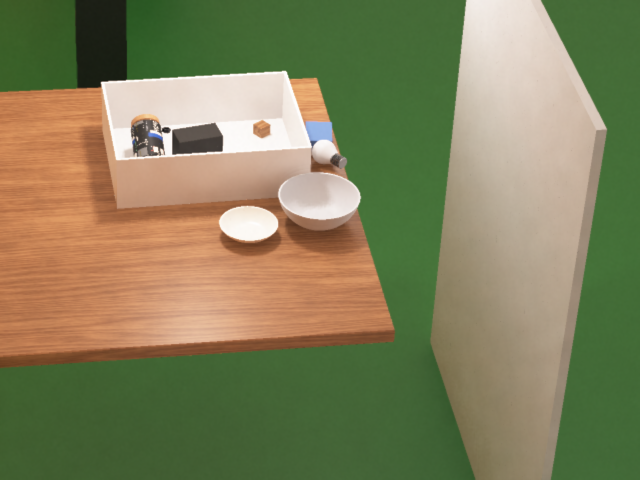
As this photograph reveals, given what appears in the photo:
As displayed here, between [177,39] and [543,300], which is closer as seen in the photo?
[543,300]

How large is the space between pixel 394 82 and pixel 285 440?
1686mm

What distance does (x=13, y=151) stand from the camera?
415.6cm

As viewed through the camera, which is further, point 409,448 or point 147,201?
point 409,448

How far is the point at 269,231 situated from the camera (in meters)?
3.95

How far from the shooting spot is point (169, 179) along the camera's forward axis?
13.082 ft

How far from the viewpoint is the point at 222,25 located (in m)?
6.25

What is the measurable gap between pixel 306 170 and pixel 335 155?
12.1 cm

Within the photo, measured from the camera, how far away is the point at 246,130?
4.26m

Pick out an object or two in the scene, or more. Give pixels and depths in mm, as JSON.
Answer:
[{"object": "jar", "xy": [147, 136], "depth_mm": 4082}, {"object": "bulb", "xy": [328, 154], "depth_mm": 4139}]

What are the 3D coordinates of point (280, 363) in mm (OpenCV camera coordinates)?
(-99, 309, 4901)

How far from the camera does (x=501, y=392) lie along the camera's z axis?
430.2 centimetres

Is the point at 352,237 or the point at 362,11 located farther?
the point at 362,11

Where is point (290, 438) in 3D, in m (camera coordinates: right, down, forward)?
(-0.071, 0.474, 4.677)

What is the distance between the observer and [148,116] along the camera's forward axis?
4.12 m

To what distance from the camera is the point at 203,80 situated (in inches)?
165.82

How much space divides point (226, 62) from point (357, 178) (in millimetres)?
728

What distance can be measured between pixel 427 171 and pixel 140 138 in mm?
1692
